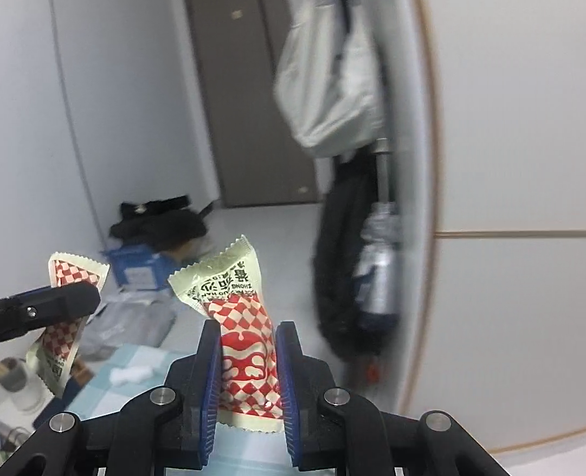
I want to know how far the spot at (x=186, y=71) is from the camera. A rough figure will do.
Estimated at 2361 mm.
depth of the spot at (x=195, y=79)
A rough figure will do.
Roughly 2403 mm from the viewpoint.
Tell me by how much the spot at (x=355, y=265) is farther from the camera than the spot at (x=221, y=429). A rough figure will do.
Something like 158 mm.
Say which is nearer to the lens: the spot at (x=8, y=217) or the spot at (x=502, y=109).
The spot at (x=502, y=109), I think.
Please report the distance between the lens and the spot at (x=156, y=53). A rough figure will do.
It's 1947 mm away.
